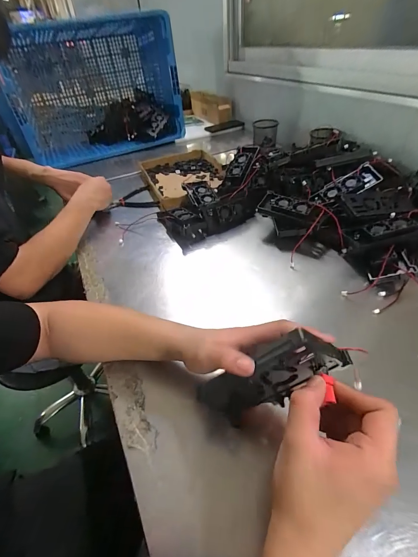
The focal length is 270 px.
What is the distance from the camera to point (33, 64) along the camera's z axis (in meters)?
1.11

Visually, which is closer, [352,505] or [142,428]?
[352,505]

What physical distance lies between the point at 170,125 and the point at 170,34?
29.8cm

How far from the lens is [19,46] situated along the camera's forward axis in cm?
104.3

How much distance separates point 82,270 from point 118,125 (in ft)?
3.10

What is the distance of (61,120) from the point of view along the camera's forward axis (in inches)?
49.19

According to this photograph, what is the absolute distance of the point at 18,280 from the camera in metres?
0.52

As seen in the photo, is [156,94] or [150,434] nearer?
[150,434]

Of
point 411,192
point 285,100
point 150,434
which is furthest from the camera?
point 285,100

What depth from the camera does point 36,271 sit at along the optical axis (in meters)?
0.54

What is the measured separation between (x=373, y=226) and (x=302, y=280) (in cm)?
16.6

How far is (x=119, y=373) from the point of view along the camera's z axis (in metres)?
0.40

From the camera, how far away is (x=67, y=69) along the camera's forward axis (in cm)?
113.9

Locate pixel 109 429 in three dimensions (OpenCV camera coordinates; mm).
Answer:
(-388, 591, 1062)

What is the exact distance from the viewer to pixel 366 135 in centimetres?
78.4

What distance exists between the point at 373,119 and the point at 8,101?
3.713 feet

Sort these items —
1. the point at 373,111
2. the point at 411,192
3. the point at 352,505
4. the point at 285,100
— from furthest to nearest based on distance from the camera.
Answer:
the point at 285,100 → the point at 373,111 → the point at 411,192 → the point at 352,505

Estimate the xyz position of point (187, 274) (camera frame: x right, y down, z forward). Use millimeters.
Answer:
(-45, -9, 574)

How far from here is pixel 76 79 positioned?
117.1 centimetres

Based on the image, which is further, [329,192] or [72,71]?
[72,71]

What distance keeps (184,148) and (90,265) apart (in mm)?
772

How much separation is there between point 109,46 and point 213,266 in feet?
4.13

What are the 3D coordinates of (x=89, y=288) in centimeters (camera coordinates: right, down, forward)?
(-23.8, 2.1, 53.9)
